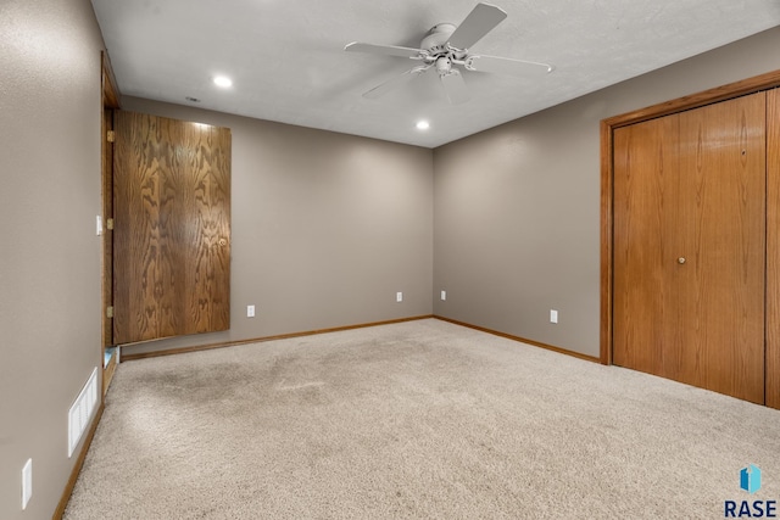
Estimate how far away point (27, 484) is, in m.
1.141
